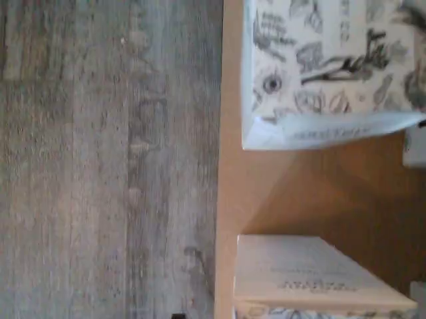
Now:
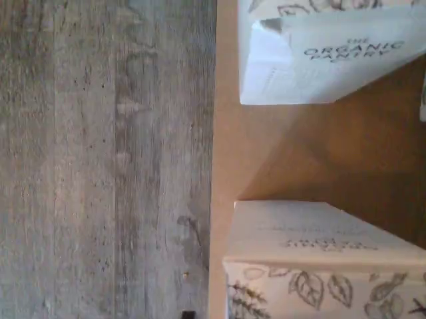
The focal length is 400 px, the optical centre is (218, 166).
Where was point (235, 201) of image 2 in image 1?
[239, 235]
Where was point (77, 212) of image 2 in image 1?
[92, 244]
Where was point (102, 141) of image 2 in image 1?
[116, 177]
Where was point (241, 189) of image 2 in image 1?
[245, 222]
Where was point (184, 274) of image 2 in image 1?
[190, 300]
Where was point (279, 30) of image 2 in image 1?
[275, 124]
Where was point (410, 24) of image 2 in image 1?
[373, 120]
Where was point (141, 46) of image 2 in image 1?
[152, 93]
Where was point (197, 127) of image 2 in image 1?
[202, 165]
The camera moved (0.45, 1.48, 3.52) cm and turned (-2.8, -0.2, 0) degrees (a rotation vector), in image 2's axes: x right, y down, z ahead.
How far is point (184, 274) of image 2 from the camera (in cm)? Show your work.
In image 1: (190, 300)
Lens distortion: small
With the camera's turn undone = (190, 300) rotated by (2.8, 0.2, 0) degrees = (192, 279)
Disparity in x = 192 - 184 = 8 px, too small to triangulate
Depth by eye: about 37.0 cm
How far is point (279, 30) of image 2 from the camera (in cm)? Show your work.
In image 1: (275, 124)
Lens distortion: small
With the camera's turn undone = (275, 124) rotated by (2.8, 0.2, 0) degrees = (277, 104)
Disparity in y = 104 - 30 = 74 px
Pixels from centre = 104 - 166 = -62 px
Depth = (focal length * move down - pixels from centre * move ahead) / disparity = (400 * 1.48 - (-62) * 3.52) / 74 = (592 - (-218.24)) / 74 = 810.24 / 74 = 10.9 cm
